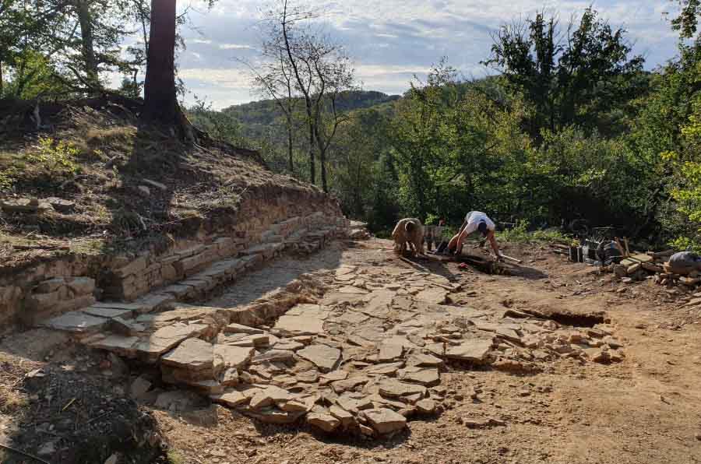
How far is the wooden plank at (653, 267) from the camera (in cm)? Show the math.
Opposite edges: (641, 265), (664, 270)
Actual size ≈ 36.5 cm
Size in pixels = sqrt((664 - 641)^2 + (270 - 265)^2) = 24 px
Focal length ≈ 460 px
Depth = focal length * actual size / size in pixels = 460 * 36.5 / 24 = 699.6 cm
